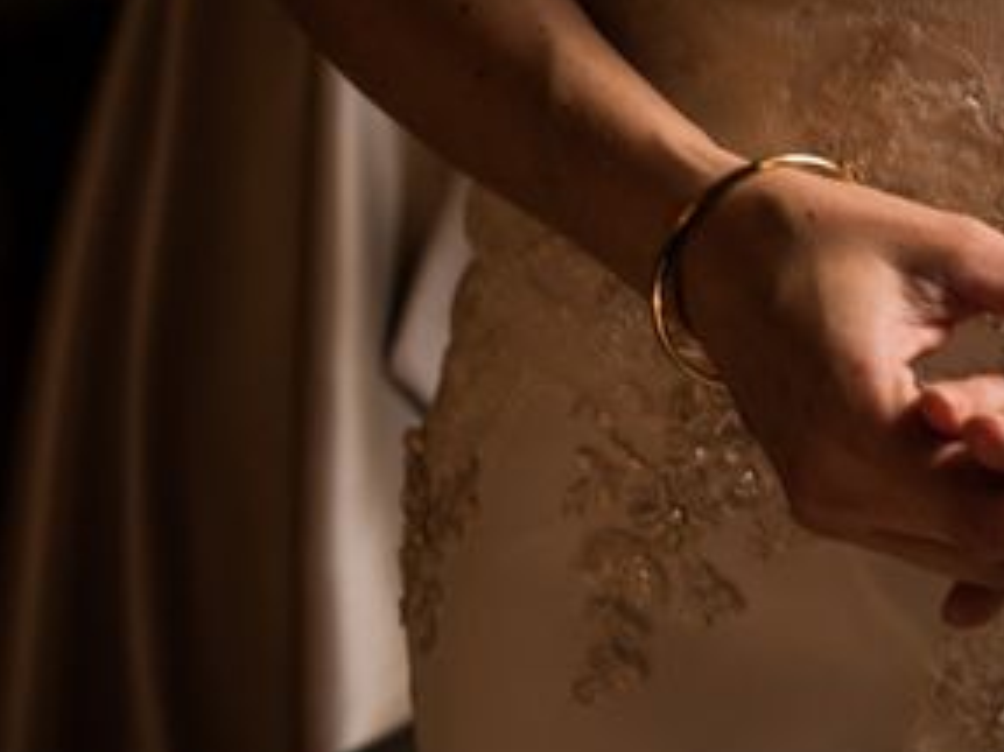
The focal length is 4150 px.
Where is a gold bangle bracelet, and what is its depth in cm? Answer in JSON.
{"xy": [683, 229], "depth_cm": 116.4}
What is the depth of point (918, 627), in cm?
125.8
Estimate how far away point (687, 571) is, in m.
1.257
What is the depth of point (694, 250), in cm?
116.3
